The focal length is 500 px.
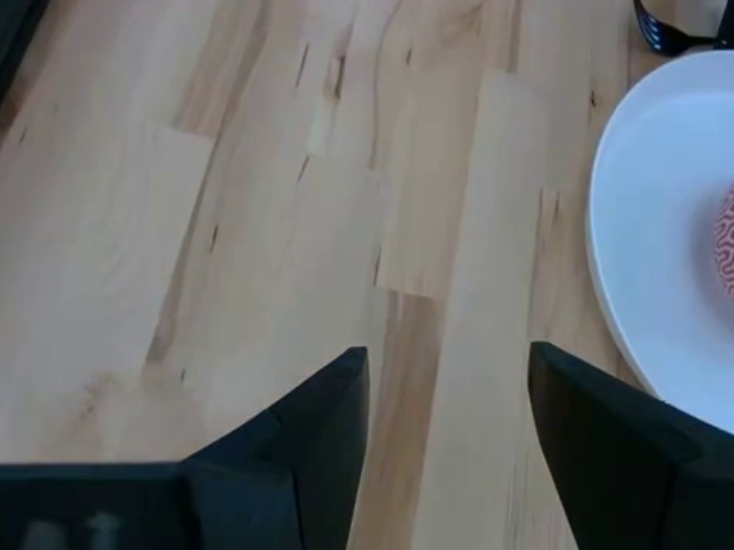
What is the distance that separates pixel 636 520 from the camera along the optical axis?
2.51 inches

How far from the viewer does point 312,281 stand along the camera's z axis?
24.3cm

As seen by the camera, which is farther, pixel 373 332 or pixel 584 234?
pixel 584 234

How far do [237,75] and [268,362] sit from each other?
151mm

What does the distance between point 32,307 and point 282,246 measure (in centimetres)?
10.8

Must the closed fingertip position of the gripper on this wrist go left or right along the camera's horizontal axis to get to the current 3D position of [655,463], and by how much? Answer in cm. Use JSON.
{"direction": "right", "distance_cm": 1.8}

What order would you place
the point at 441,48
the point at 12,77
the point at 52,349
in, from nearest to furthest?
1. the point at 52,349
2. the point at 12,77
3. the point at 441,48

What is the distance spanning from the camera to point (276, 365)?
9.03 inches

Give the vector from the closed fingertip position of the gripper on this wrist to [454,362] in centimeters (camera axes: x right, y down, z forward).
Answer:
(2.6, 2.3, 13.4)

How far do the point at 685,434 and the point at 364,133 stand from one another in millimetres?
232

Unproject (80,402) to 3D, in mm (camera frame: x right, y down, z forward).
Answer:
(-119, 53, 213)

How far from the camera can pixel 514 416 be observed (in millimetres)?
240

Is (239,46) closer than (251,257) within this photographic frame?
No

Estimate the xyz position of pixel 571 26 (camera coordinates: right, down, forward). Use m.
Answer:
(0.133, -0.162, 0.313)

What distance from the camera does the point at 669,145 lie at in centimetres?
29.6

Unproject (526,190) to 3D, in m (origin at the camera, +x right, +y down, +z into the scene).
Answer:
(0.091, -0.048, 0.276)

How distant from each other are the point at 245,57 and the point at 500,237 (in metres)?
0.17

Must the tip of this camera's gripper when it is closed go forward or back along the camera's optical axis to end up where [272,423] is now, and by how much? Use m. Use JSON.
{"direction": "back", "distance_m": 0.038}

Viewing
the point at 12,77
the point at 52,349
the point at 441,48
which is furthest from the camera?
the point at 441,48

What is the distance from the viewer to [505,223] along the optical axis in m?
0.27

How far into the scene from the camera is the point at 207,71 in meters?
0.26

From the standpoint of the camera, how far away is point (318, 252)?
0.25 metres

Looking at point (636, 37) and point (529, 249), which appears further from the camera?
point (636, 37)

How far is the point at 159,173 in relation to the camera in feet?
0.80

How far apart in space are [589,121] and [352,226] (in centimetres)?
16.6

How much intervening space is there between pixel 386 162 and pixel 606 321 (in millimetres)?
147

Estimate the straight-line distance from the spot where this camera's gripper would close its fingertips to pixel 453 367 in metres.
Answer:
0.14
